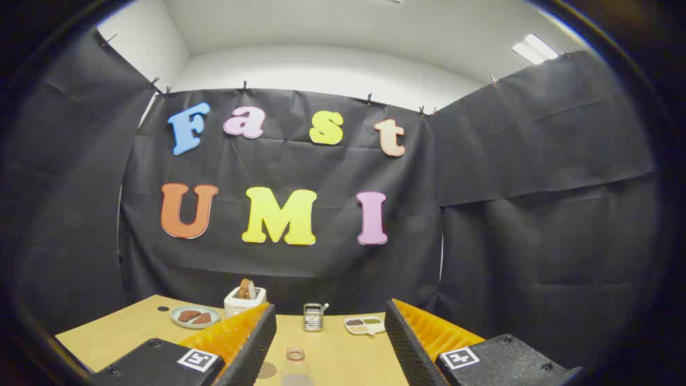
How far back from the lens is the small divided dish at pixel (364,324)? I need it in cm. 69.2 cm.
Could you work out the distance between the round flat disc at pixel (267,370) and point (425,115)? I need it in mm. About 1781 mm, straight-line.
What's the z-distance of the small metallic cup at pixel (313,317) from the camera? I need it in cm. Estimated at 68.8 cm.
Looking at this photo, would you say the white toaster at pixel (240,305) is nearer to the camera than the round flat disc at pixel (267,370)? no
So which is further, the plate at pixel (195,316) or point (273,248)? Farther: point (273,248)
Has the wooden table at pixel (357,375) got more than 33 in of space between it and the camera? no
